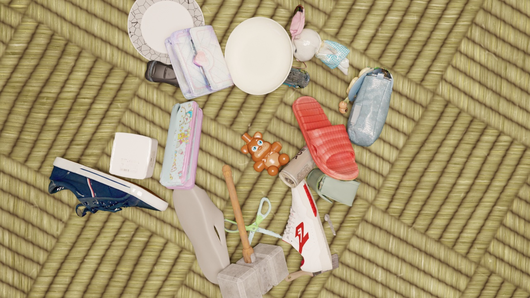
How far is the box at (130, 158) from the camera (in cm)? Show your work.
Edges: (111, 152), (155, 160)
True size parallel to the image plane ≈ 11.4 cm
Apparent size = √((155 - 111)² + (160 - 152)²) = 45 px
Focal length ≈ 380 px
Depth = focal length × true size / apparent size = 380 × 11.4 / 45 = 96.3 cm
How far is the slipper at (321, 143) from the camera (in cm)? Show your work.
Edges: (310, 97), (342, 180)
True size parallel to the image plane ≈ 21.1 cm
Apparent size = √((342 - 310)² + (180 - 97)²) = 89 px
Depth = focal length × true size / apparent size = 380 × 21.1 / 89 = 90.1 cm
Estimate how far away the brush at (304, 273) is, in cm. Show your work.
Edges: (285, 280), (338, 256)
True size parallel to the image plane ≈ 15.2 cm
Apparent size = √((338 - 285)² + (280 - 256)²) = 58 px
Depth = focal length × true size / apparent size = 380 × 15.2 / 58 = 99.6 cm
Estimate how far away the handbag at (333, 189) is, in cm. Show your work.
Edges: (306, 179), (355, 195)
True size parallel to the image plane ≈ 12.6 cm
Apparent size = √((355 - 306)² + (195 - 179)²) = 52 px
Depth = focal length × true size / apparent size = 380 × 12.6 / 52 = 92.1 cm
